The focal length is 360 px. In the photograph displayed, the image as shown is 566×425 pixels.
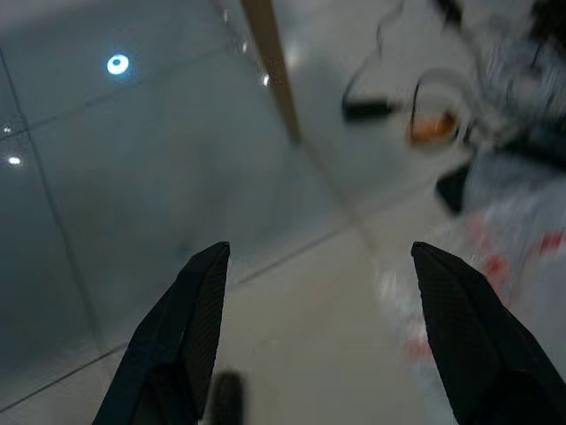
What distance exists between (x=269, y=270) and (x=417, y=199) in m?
0.346

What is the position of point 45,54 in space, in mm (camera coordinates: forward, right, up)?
(943, -629, 403)

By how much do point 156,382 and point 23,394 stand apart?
31.18 inches

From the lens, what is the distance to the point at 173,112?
0.874 m

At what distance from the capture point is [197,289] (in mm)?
82

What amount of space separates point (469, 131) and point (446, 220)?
22.7cm

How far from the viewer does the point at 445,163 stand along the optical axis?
78.3 centimetres

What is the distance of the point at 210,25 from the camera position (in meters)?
0.957

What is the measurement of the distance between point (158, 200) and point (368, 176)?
0.474 meters

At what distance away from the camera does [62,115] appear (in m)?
0.881

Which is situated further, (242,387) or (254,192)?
(254,192)

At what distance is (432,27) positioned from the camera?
90.6cm

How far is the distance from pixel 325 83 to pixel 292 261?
442 mm

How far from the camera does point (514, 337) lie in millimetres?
72

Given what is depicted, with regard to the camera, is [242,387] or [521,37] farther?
[521,37]

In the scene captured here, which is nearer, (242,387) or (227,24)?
(242,387)

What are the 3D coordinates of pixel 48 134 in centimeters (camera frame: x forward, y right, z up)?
(86.8, -57.3, 17.8)

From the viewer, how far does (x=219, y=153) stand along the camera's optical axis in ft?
2.746

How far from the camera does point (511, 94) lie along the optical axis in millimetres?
826

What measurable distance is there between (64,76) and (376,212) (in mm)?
849

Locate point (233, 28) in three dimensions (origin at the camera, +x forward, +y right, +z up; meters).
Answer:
(0.949, -0.133, 0.473)
